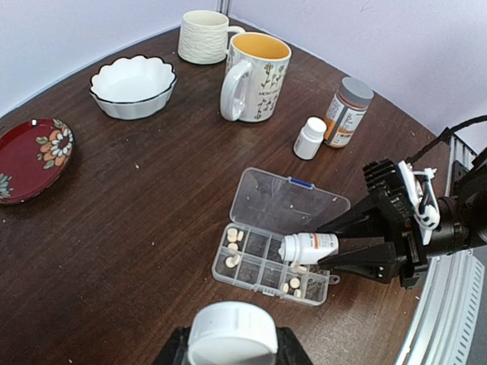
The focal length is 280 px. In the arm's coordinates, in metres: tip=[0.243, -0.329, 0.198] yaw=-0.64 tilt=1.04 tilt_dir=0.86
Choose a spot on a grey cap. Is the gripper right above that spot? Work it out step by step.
Grey cap: at (353, 89)
Where the gripper would land: (232, 341)
Offset right in the picture ≈ 0.177 m
Offset up in the picture ≈ 0.311 m
Picture right, in the arm's axes = (cos(yaw), sin(yaw)) = (cos(-0.64), sin(-0.64)) = (0.802, -0.597)
Picture up, in the arm's axes = (-sin(yaw), cos(yaw)) = (0.597, 0.802)
Move = offset right × picture right + offset up × picture up = 0.177 × (0.802, -0.597) + 0.311 × (0.597, 0.802) = (0.328, 0.144) m
New position = tip + move = (0.243, -0.329) + (0.328, 0.144) = (0.571, -0.185) m
Distance to move = √(0.328² + 0.144²) = 0.358 m
Lined up (within 0.02 m)? 0.358 ≥ 0.02, so no
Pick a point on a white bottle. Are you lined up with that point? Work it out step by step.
White bottle: at (309, 141)
Where the gripper would land: (232, 341)
Offset right in the picture ≈ 0.124 m
Offset up in the picture ≈ 0.268 m
Picture right, in the arm's axes = (cos(yaw), sin(yaw)) = (cos(-0.64), sin(-0.64)) = (0.802, -0.597)
Picture up, in the arm's axes = (-sin(yaw), cos(yaw)) = (0.597, 0.802)
Move = offset right × picture right + offset up × picture up = 0.124 × (0.802, -0.597) + 0.268 × (0.597, 0.802) = (0.259, 0.141) m
New position = tip + move = (0.243, -0.329) + (0.259, 0.141) = (0.502, -0.188) m
Distance to move = √(0.259² + 0.141²) = 0.295 m
Lined up (within 0.02 m)? 0.295 ≥ 0.02, so no
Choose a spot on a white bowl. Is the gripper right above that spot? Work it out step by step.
White bowl: at (132, 88)
Where the gripper would land: (232, 341)
Offset right in the picture ≈ -0.152 m
Offset up in the picture ≈ 0.385 m
Picture right, in the arm's axes = (cos(yaw), sin(yaw)) = (cos(-0.64), sin(-0.64)) = (0.802, -0.597)
Picture up, in the arm's axes = (-sin(yaw), cos(yaw)) = (0.597, 0.802)
Move = offset right × picture right + offset up × picture up = -0.152 × (0.802, -0.597) + 0.385 × (0.597, 0.802) = (0.108, 0.400) m
New position = tip + move = (0.243, -0.329) + (0.108, 0.400) = (0.351, 0.071) m
Distance to move = √(0.108² + 0.400²) = 0.414 m
Lined up (within 0.02 m)? 0.414 ≥ 0.02, so no
